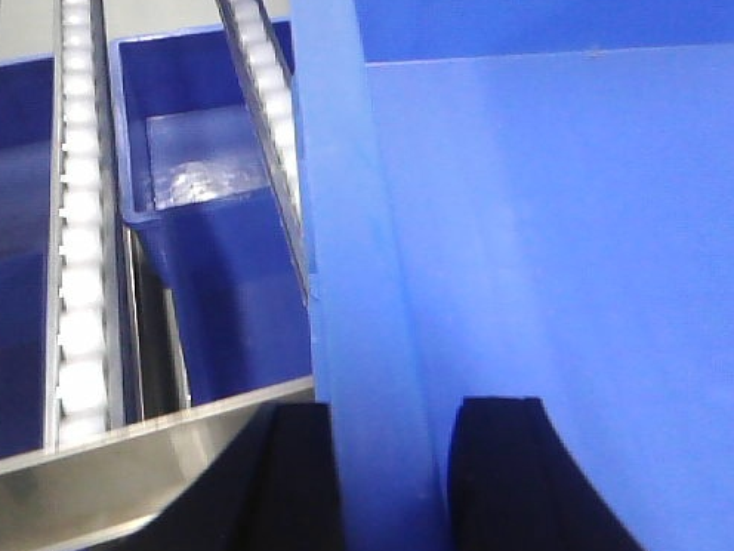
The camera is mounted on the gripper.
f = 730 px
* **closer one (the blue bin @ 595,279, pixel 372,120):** pixel 372,120
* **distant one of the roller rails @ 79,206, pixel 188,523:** the roller rails @ 79,206
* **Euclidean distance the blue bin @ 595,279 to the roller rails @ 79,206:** 34.1 centimetres
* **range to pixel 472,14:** 33.9 centimetres
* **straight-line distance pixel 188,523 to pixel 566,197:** 27.1 centimetres
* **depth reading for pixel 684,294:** 30.6 centimetres
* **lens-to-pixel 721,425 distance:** 27.6 centimetres
